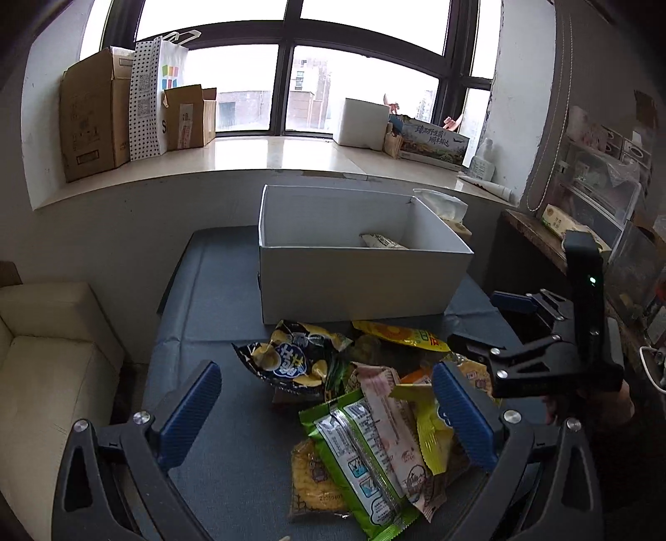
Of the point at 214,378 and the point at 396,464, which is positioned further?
the point at 396,464

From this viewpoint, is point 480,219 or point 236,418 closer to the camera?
point 236,418

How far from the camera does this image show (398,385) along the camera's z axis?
0.20 metres

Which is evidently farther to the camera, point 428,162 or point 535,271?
point 535,271

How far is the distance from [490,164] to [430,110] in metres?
0.47

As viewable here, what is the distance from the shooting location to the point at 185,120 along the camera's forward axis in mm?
562

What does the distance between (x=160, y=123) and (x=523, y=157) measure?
113.6 cm

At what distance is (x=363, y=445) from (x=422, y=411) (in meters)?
0.06

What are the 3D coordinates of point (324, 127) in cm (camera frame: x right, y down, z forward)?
(-1.8, -67.3, 91.8)

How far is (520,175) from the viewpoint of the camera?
0.60 metres

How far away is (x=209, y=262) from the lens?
41.7cm

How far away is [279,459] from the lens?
0.672 feet

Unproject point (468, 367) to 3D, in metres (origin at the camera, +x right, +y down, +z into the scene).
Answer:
(0.177, 0.100, 0.278)

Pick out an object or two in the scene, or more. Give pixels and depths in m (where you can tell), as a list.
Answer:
- white box (362,123): 0.742 m
- cream sofa (46,366)
- green packet (358,462): 0.182 m
- black chip bag (287,360): 0.254 m
- cluttered shelf (583,225)
- yellow pouch (400,333): 0.305 m

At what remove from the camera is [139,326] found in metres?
0.63

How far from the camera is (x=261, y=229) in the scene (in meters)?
0.28

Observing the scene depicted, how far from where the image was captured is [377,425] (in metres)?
0.21

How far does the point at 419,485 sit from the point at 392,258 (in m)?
0.24
